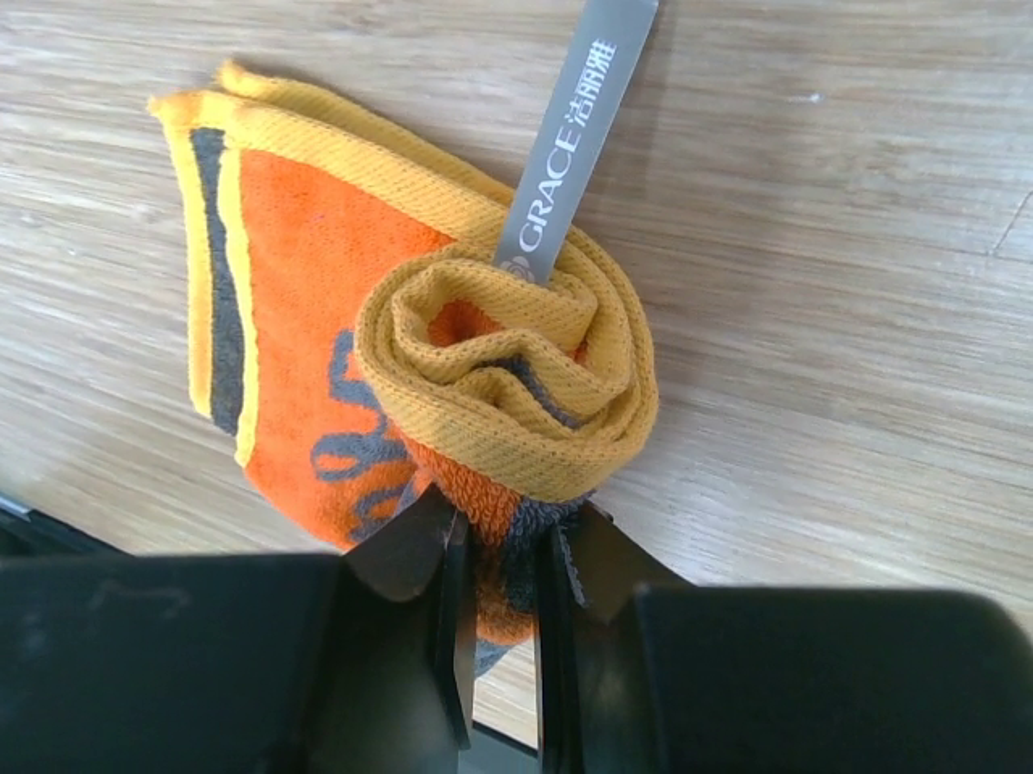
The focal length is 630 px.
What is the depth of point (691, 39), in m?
0.110
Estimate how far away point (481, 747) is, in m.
0.287
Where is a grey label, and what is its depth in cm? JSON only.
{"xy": [577, 129], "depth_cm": 11.6}
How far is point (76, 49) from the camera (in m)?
0.172
